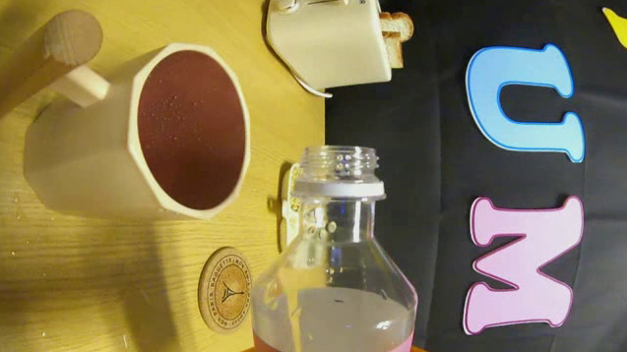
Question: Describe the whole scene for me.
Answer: The view is turned sideways and shows a yellowish wooden tabletop with a large mug, a round wooden disc and a toaster holding bread. An open clear bottle is close to the camera. Behind the table is a dark backdrop with big letters on it.

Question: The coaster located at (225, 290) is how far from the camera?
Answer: 0.242 m.

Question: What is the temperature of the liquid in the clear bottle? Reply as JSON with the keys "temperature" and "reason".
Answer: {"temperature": null, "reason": "The photo can't show how warm or cold the liquid is."}

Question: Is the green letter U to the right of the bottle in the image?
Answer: It is to the right, but it's blue, not green.

